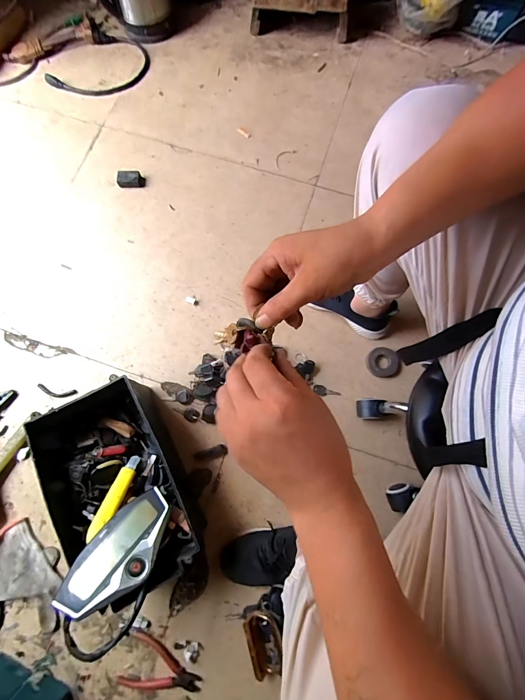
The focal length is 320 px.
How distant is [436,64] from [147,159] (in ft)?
2.915

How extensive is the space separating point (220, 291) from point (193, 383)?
223 millimetres

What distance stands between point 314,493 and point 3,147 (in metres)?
1.143

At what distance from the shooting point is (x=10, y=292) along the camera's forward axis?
2.536 ft

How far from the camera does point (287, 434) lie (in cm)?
21.4

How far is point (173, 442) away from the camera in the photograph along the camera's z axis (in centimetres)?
69.1

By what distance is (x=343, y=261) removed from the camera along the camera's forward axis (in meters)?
0.247

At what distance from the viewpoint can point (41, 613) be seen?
0.613 m

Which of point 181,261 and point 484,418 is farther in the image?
point 181,261

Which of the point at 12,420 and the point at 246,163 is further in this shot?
the point at 246,163

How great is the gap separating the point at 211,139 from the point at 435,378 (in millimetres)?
798

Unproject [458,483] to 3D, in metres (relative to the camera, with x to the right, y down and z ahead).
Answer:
(0.222, 0.152, 0.366)

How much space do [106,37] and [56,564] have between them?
1.318 meters

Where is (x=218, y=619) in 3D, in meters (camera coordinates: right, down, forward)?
(-0.083, 0.507, 0.607)

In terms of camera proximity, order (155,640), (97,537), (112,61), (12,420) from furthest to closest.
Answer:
1. (112,61)
2. (12,420)
3. (155,640)
4. (97,537)

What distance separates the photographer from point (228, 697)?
0.580m

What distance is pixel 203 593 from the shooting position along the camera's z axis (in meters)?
0.625

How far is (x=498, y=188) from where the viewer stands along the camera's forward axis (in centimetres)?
26.5

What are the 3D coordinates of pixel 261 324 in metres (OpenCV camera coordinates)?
(-0.001, -0.023, 0.291)

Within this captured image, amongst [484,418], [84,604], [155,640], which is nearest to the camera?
[484,418]

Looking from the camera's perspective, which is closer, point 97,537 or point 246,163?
point 97,537

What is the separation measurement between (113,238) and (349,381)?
649 mm

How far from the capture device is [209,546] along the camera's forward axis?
64.0 cm
